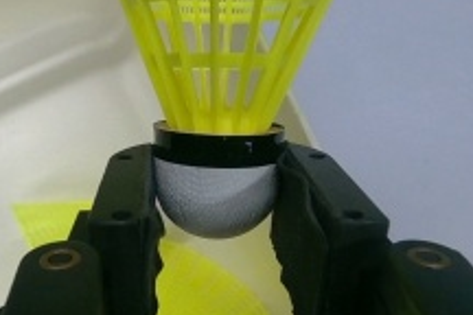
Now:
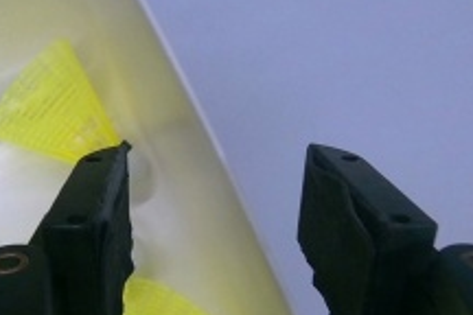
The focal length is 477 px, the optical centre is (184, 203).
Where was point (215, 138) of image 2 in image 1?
hidden
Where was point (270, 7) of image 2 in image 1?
out of view
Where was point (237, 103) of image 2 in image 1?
hidden
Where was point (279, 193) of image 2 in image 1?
hidden
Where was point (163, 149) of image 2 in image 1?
hidden
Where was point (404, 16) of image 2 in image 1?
out of view
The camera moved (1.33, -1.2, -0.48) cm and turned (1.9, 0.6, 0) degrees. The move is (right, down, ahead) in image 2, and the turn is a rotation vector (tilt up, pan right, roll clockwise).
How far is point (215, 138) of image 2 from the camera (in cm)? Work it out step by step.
Same point in image 1: hidden, so can't triangulate
Estimated depth: about 27.8 cm
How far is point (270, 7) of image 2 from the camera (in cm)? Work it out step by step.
Same point in image 1: out of view, so can't triangulate
Estimated depth: about 29.2 cm
